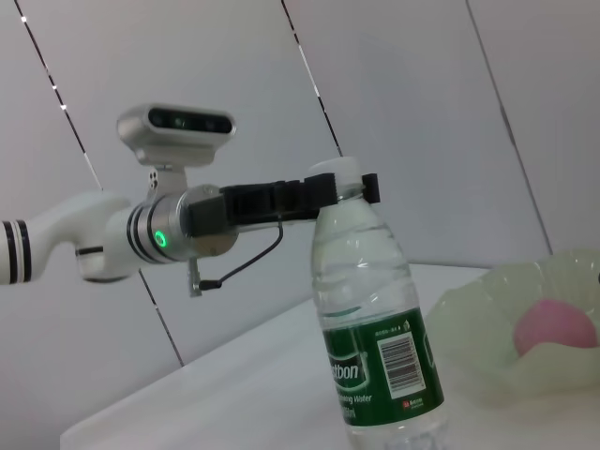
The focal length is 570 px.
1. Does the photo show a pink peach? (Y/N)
Y
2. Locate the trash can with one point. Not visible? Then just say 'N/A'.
N/A
